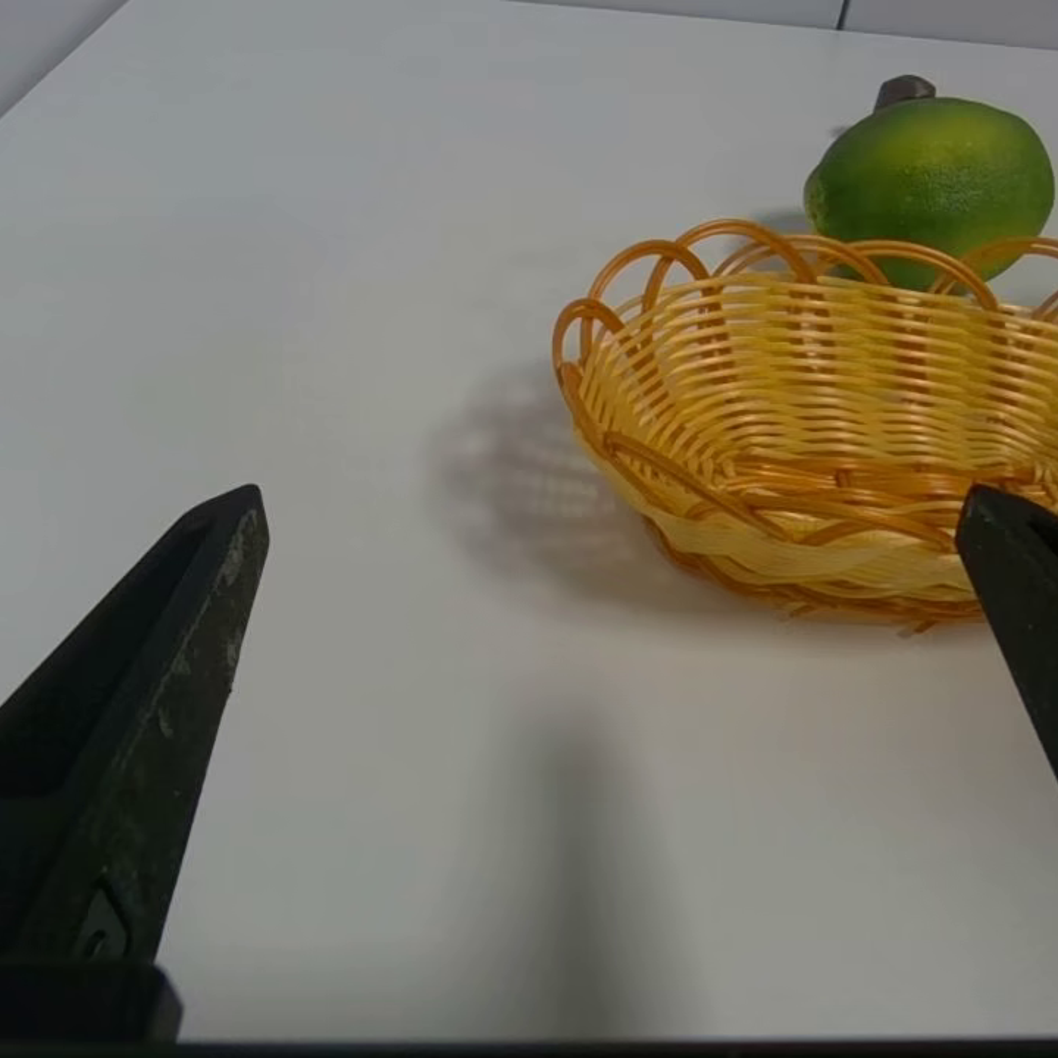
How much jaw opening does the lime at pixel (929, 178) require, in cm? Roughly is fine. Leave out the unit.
5
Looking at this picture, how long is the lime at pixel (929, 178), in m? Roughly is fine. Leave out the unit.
0.08
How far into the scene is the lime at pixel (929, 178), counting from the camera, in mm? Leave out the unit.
301
